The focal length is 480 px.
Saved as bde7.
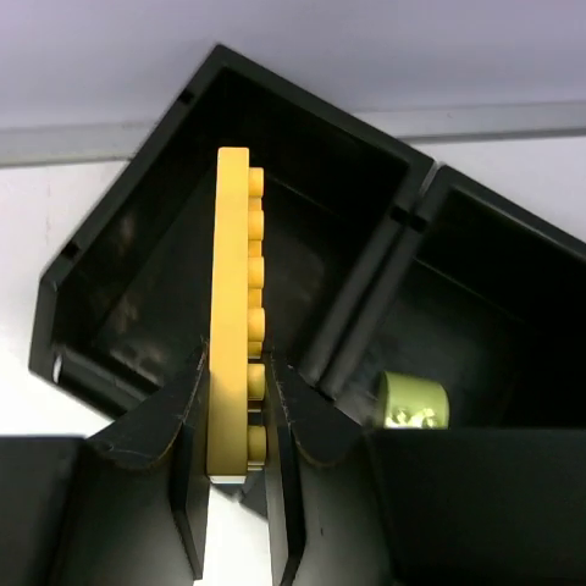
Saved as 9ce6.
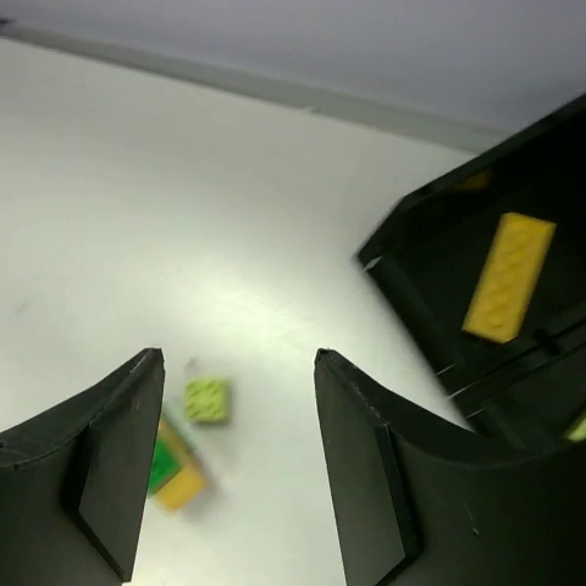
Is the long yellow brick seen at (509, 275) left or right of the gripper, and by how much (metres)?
Right 0.195 m
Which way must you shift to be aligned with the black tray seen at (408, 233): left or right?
Right
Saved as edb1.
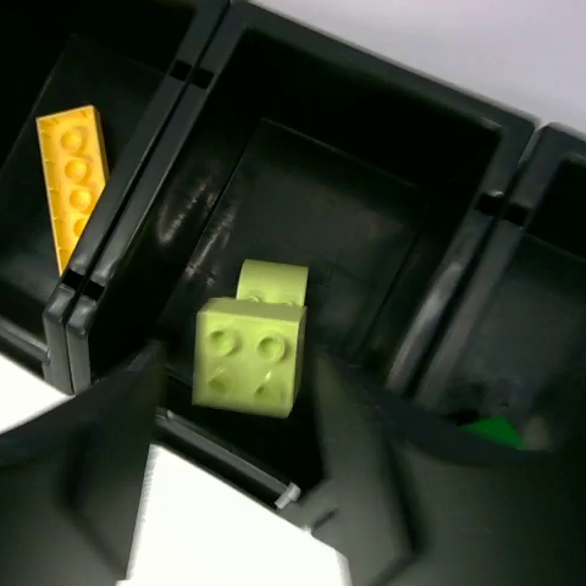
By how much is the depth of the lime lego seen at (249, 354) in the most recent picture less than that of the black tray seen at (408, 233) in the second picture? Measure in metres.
0.142 m
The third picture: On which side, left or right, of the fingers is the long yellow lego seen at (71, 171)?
Left
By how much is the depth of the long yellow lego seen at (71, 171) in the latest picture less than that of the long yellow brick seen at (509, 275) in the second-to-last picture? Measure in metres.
0.099 m
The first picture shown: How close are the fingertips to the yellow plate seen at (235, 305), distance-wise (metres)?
Approx. 0.029 m
